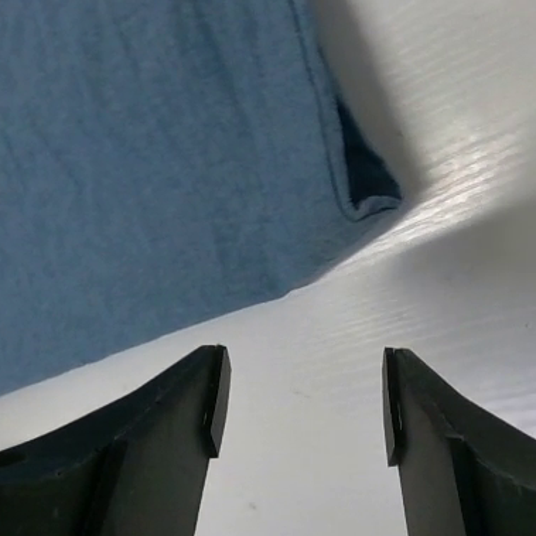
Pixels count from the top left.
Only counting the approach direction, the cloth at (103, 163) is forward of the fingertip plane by 10.7 cm.
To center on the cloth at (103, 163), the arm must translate left.
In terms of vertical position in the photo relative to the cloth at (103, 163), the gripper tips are further down.
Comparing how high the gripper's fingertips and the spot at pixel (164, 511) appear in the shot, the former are higher.
